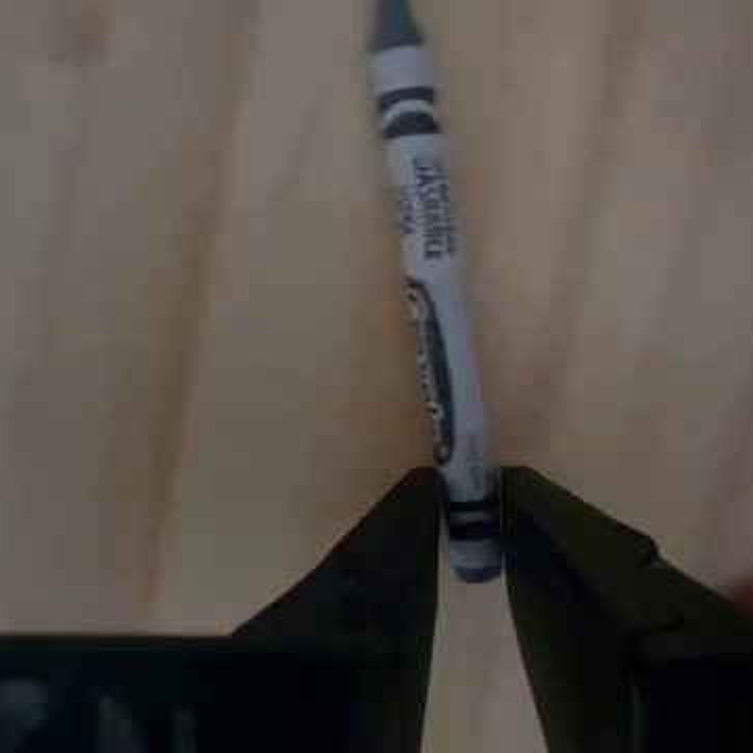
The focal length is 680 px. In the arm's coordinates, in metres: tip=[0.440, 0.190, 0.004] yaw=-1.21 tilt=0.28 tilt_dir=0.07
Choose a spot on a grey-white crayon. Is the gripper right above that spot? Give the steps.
Grey-white crayon: at (434, 314)
Where the gripper would land: (483, 500)
Offset right in the image ≈ -0.008 m
Offset up in the image ≈ 0.030 m
Image right, in the arm's axes = (cos(yaw), sin(yaw)) = (cos(-1.21), sin(-1.21)) = (0.353, -0.936)
Image up, in the arm's axes = (-sin(yaw), cos(yaw)) = (0.936, 0.353)
Move = offset right * image right + offset up * image up = -0.008 * (0.353, -0.936) + 0.030 * (0.936, 0.353) = (0.025, 0.018) m
Target = tip + move = (0.440, 0.190) + (0.025, 0.018) = (0.465, 0.208) m
Length of the move = sqrt(0.025^2 + 0.018^2) = 0.031 m
Lined up (within 0.02 m)? 0.031 >= 0.02, so no
